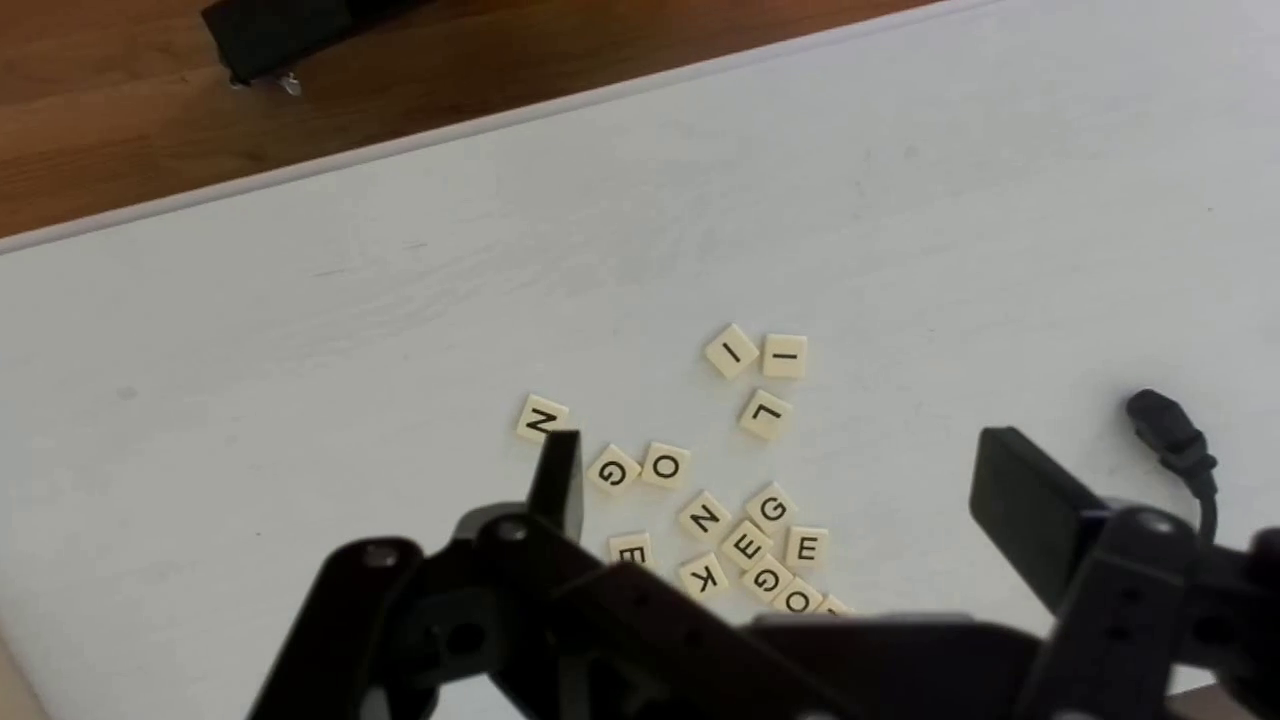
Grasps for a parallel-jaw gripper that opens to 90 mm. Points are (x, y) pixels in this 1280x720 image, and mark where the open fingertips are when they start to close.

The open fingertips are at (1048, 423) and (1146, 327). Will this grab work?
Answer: No

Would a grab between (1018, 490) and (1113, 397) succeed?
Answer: No

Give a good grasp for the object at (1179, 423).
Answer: [[1103, 445], [1230, 470]]

